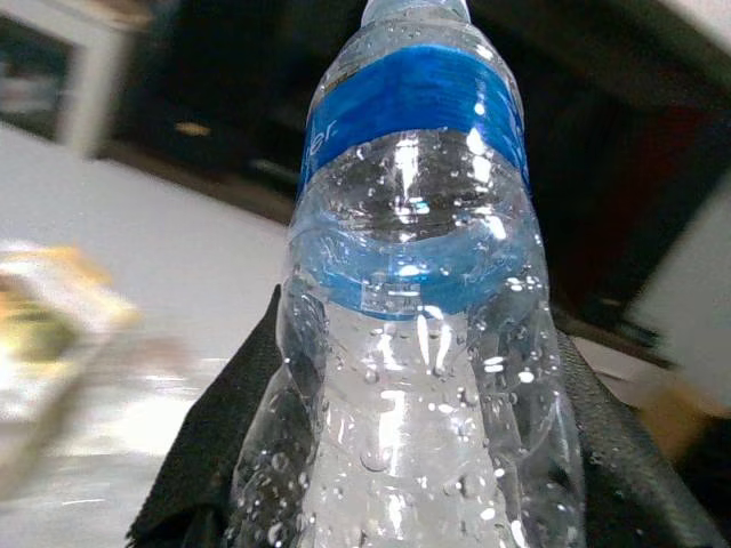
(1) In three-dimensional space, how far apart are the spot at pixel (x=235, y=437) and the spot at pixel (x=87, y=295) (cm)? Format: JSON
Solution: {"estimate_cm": 33.3}
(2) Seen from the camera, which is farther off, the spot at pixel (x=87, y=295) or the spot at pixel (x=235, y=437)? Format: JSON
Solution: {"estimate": "spot at pixel (x=87, y=295)"}
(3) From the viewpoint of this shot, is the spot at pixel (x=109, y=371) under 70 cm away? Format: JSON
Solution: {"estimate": true}
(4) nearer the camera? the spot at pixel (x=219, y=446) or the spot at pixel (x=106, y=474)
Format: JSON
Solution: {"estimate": "spot at pixel (x=219, y=446)"}
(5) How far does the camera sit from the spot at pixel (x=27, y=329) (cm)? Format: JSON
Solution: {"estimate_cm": 26.4}
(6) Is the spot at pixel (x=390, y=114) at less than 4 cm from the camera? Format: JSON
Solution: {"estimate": false}
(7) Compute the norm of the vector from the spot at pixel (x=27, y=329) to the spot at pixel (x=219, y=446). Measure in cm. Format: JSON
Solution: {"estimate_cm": 26.8}
